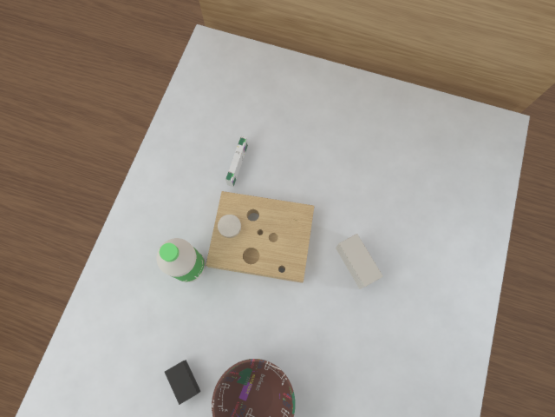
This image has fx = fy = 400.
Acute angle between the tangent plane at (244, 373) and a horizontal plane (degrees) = 48
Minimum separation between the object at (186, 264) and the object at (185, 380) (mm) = 146
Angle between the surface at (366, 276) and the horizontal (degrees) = 1
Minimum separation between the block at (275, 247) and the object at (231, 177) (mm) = 22
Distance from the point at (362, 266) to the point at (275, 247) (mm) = 174
